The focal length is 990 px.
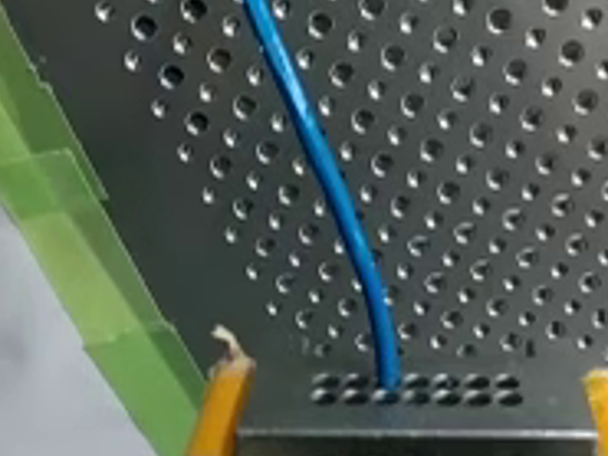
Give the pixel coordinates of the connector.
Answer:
(412, 454)

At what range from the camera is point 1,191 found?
16.24 inches

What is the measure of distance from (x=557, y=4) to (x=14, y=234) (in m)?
0.238

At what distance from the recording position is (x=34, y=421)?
48.7 centimetres

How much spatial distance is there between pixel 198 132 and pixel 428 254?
103mm

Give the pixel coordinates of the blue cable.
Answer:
(297, 113)

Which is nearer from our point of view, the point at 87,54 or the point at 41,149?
the point at 87,54

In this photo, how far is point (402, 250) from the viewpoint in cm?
40.1

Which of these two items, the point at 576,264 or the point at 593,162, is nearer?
the point at 593,162

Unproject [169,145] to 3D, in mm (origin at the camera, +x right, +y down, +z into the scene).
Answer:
(-51, -31, 389)

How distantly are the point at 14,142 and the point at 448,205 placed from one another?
170mm

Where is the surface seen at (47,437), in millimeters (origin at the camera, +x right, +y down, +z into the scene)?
(-123, 102, 491)

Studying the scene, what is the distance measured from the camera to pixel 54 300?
441 millimetres

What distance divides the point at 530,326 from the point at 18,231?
21.7cm

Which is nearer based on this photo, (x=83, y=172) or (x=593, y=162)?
(x=593, y=162)

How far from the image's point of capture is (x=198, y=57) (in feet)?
1.202

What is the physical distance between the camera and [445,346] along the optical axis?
426 millimetres

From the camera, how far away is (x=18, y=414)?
1.592 feet

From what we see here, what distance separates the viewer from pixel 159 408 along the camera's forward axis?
1.536 ft
